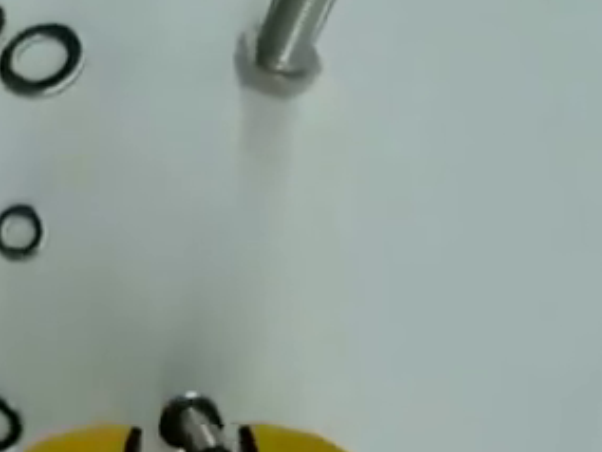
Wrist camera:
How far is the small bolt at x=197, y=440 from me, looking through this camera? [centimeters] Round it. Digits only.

11

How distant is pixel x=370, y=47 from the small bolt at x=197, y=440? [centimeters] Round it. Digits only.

17

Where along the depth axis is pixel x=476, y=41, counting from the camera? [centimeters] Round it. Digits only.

22

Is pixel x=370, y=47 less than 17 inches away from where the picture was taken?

Yes.

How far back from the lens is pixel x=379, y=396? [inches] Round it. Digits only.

6

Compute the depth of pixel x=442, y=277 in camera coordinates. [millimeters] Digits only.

168

